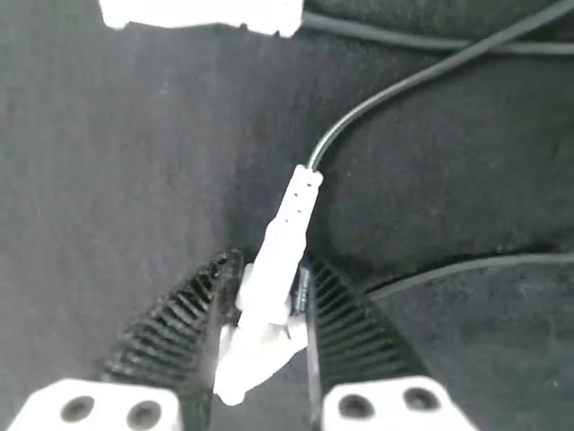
Input: Need depth of the black counter at (117, 162) from the camera. Report lengths in centimetres.
Output: Somewhere near 11.4 centimetres.
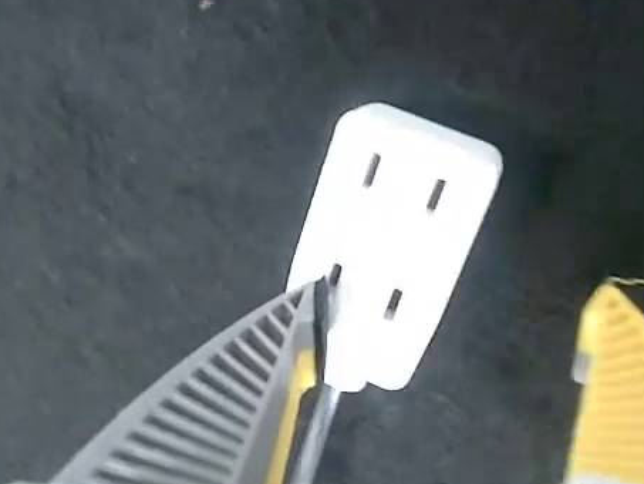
Input: Need depth of the white outlet socket block at (398, 231) from the camera. Report lengths in centimetres.
Output: Somewhere near 11.8 centimetres.
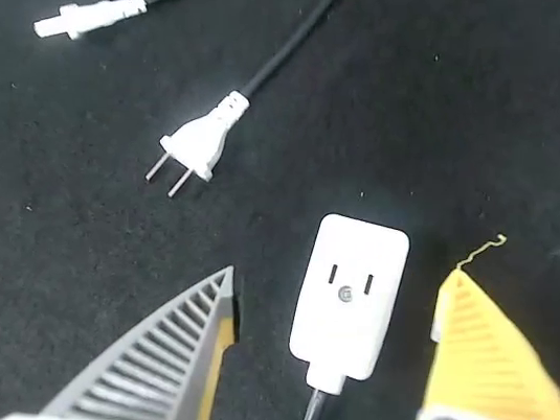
Input: Need depth of the surface at (10, 5) from the camera. Report lengths in centimetres.
Output: Somewhere near 26.3 centimetres.
